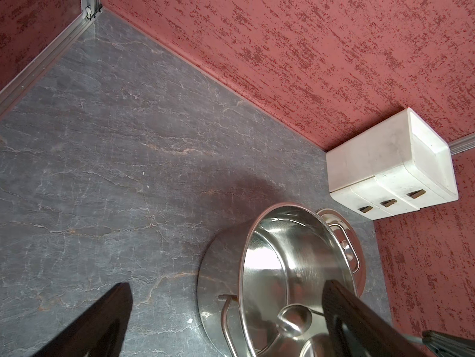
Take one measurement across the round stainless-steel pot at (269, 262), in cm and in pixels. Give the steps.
Actual span ≈ 29.6 cm
Edge pixels: (198, 279), (353, 279)
Apparent span = 353 − 198 = 155 px
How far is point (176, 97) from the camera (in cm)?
53.3
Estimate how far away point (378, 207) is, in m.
0.710
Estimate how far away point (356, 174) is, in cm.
66.2
